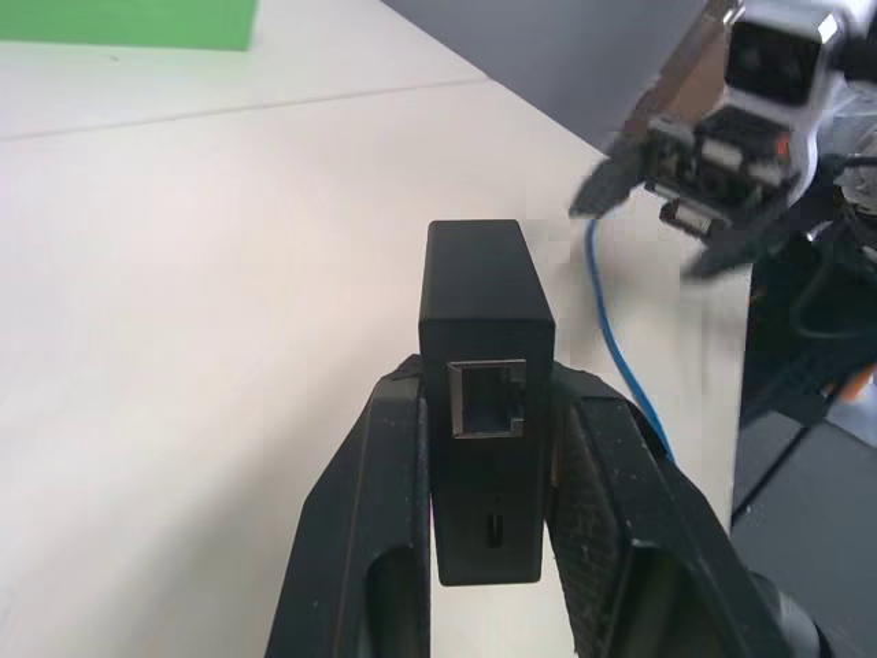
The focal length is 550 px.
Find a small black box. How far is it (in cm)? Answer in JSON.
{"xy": [485, 314], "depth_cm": 7.8}
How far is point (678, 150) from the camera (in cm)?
26.0
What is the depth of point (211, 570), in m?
0.164
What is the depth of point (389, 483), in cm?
6.4
